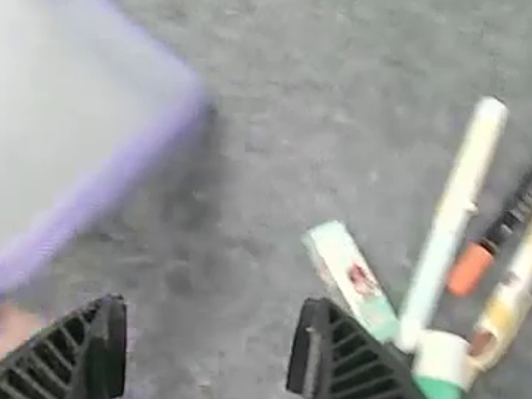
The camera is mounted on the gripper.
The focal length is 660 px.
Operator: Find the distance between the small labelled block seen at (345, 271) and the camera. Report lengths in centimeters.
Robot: About 31.7 cm.
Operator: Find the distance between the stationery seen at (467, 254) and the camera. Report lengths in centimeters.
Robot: About 32.8 cm.
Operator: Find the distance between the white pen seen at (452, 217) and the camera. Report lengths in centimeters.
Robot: About 33.1 cm.
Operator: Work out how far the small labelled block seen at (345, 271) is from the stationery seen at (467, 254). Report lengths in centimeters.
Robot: Somewhere around 6.4 cm.
